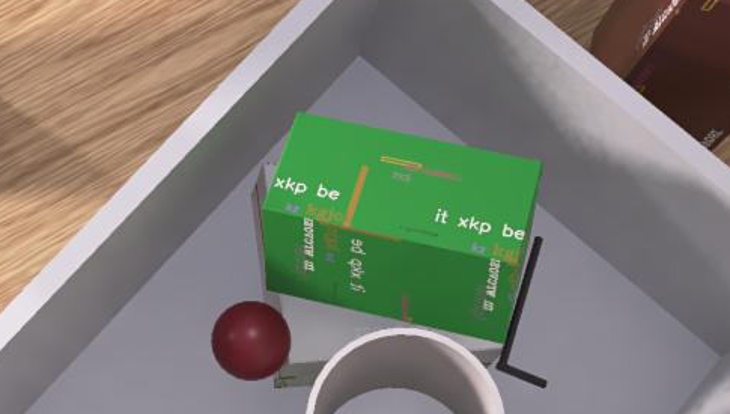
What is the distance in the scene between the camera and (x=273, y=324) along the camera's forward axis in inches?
30.38

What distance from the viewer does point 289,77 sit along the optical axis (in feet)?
2.72

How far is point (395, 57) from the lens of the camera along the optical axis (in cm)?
92.5

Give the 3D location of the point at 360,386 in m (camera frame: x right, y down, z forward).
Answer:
(-0.002, 0.086, 0.759)

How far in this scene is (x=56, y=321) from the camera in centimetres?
76.9

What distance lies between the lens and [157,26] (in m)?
0.95

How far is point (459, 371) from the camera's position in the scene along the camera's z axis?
712 mm

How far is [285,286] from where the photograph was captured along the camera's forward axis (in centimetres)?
78.4

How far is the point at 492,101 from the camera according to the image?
2.888ft

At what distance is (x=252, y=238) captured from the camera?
3.004ft
